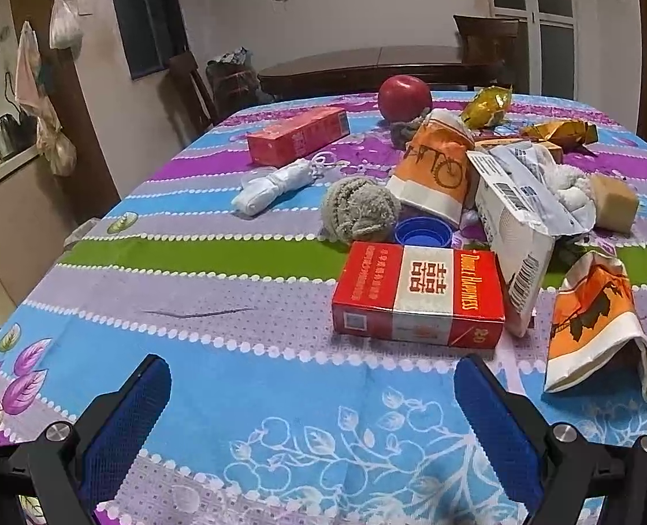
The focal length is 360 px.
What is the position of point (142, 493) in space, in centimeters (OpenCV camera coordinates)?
(-7.7, 10.2, 11.5)

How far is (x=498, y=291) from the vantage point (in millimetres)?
158

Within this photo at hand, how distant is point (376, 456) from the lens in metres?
0.124

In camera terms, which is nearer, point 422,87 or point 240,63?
point 422,87

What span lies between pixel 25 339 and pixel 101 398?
0.225 meters

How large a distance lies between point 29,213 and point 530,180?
156.0 cm

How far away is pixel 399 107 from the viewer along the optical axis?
42.1 cm

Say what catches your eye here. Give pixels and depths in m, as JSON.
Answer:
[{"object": "white barcoded box", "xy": [510, 221], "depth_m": 0.160}, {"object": "crumpled orange-and-white paper bag", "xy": [597, 325], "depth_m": 0.125}, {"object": "red cigarette box", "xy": [420, 293], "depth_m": 0.166}, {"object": "red apple", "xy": [404, 97], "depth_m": 0.413}, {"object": "long red box", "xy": [299, 134], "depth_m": 0.378}, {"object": "grey knit ball", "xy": [360, 209], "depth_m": 0.222}]

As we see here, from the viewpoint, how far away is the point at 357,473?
11.9 cm

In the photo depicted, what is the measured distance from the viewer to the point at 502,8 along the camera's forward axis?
1534 millimetres

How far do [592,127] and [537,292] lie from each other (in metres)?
0.321

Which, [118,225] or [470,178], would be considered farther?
[118,225]

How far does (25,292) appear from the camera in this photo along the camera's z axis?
1.026 metres

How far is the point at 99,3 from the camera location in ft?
3.160

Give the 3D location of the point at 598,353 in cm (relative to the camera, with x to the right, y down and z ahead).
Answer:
(11.1, 3.7, 10.7)

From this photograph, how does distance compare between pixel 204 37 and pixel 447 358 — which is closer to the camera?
pixel 447 358

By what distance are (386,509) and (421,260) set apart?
12.5 cm

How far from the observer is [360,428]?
135mm
